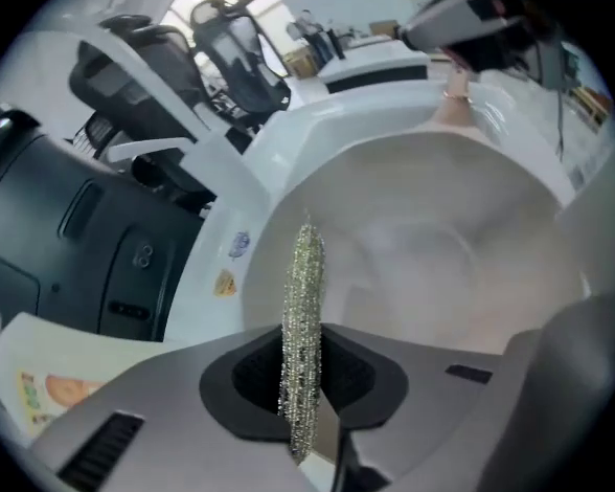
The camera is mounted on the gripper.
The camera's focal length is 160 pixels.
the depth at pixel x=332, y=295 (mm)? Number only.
206
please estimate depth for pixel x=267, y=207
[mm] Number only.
205
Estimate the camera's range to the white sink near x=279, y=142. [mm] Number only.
265
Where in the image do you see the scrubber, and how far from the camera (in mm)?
x=304, y=300, 79 mm
